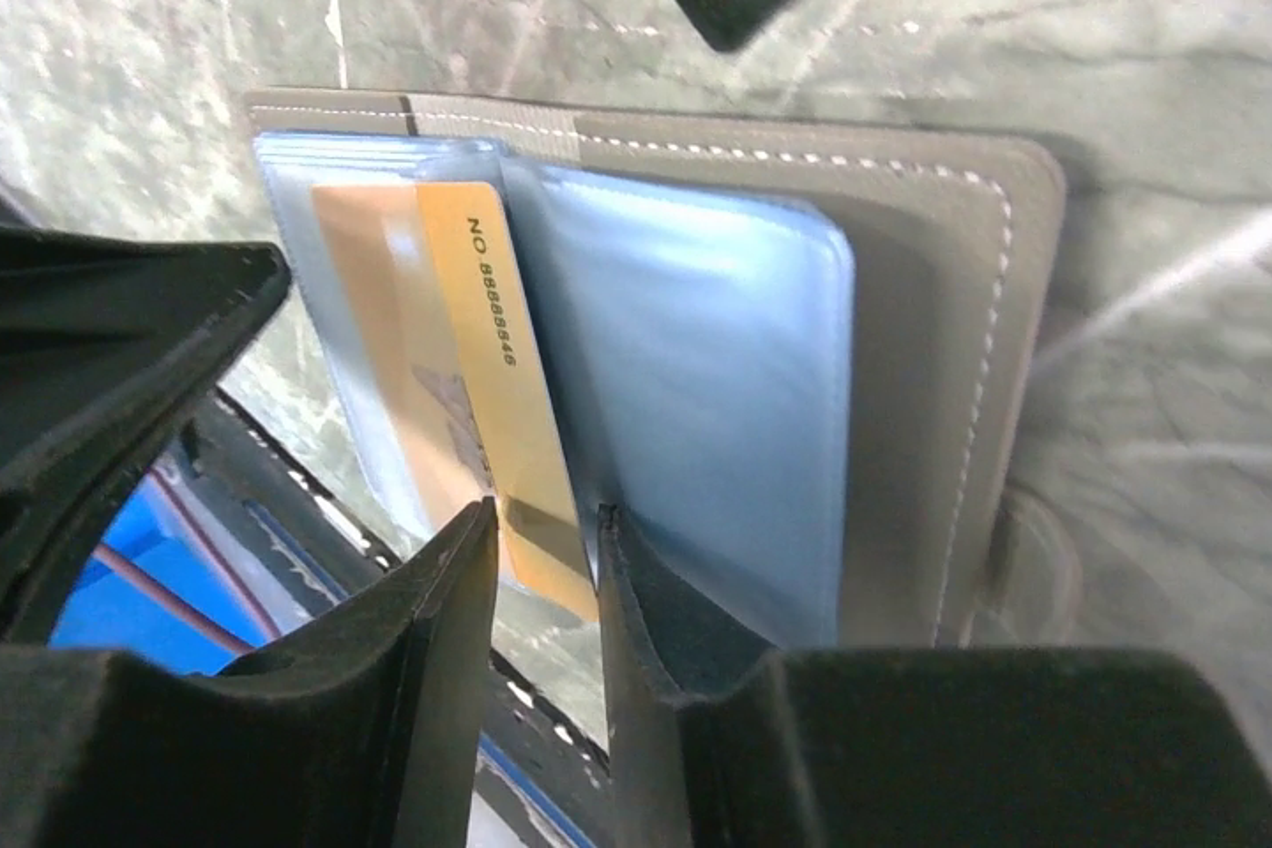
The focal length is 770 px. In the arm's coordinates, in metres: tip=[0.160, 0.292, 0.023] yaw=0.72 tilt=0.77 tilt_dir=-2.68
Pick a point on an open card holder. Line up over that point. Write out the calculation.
Open card holder: at (942, 318)
Where the gripper would land: (544, 516)
Gap right in the image ≈ 0.055 m
Gap up in the image ≈ 0.063 m
Image right, in the arm's axes = (cos(yaw), sin(yaw)) = (cos(0.72), sin(0.72)) = (0.752, 0.659)
Image up, in the arm's axes = (-sin(yaw), cos(yaw)) = (-0.659, 0.752)
Move = gap right · image right + gap up · image up = 0.055 · (0.752, 0.659) + 0.063 · (-0.659, 0.752) = (0.000, 0.084) m
New position = tip + move = (0.160, 0.292) + (0.000, 0.084) = (0.160, 0.376) m
Distance to move = √(0.000² + 0.084²) = 0.084 m
Lined up already (within 0.02 m)? 0.084 ≥ 0.02, so no
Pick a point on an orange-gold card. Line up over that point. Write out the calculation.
Orange-gold card: at (509, 371)
Where the gripper would land: (544, 516)
Gap right in the image ≈ -0.006 m
Gap up in the image ≈ 0.032 m
Image right, in the arm's axes = (cos(yaw), sin(yaw)) = (cos(0.72), sin(0.72)) = (0.752, 0.659)
Image up, in the arm's axes = (-sin(yaw), cos(yaw)) = (-0.659, 0.752)
Move = gap right · image right + gap up · image up = -0.006 · (0.752, 0.659) + 0.032 · (-0.659, 0.752) = (-0.026, 0.020) m
New position = tip + move = (0.160, 0.292) + (-0.026, 0.020) = (0.134, 0.312) m
Distance to move = √((-0.026)² + 0.020²) = 0.033 m
Lined up already (within 0.02 m)? 0.033 ≥ 0.02, so no
